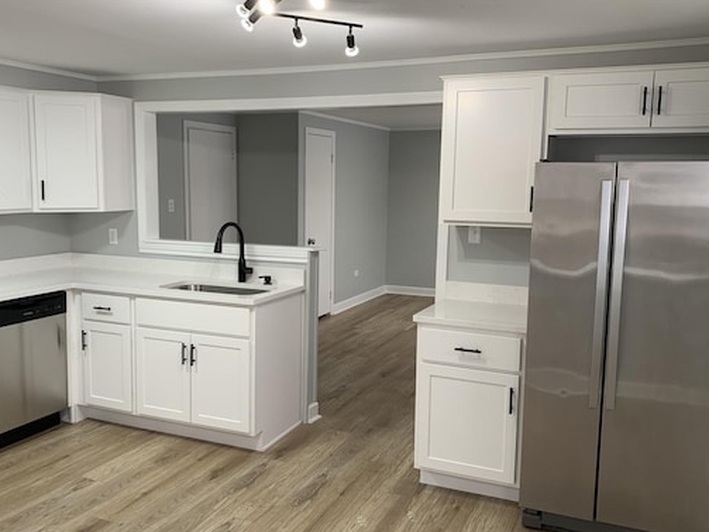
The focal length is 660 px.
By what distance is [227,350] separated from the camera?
12.3ft

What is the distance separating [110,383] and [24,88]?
1977mm

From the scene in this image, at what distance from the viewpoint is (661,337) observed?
8.92 ft

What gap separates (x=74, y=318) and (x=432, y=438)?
2.38m

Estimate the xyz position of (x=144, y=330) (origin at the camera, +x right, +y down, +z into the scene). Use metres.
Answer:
(-1.27, 0.39, 3.96)

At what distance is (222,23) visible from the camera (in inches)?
120

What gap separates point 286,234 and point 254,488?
3777 millimetres

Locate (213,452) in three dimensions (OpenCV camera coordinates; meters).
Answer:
(-0.82, 1.08, 3.81)

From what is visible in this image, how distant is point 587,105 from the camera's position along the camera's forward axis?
3.16 m

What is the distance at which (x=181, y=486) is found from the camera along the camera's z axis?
3377 millimetres

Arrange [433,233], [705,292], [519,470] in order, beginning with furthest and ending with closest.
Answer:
[433,233], [519,470], [705,292]

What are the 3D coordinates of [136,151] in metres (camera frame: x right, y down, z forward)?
(-1.53, -0.80, 4.61)

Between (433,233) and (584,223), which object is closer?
(584,223)

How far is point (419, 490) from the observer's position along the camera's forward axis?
3.39 m

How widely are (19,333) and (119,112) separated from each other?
162 cm

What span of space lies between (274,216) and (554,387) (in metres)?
4.44

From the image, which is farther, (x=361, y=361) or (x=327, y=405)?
(x=361, y=361)

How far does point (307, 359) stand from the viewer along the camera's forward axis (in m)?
4.27

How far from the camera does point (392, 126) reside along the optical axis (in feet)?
27.9

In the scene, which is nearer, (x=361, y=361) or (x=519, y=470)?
(x=519, y=470)

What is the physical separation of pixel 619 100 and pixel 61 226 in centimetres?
382

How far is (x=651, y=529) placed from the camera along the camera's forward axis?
2.81 meters

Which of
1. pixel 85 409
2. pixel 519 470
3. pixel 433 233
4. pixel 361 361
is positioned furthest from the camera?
pixel 433 233
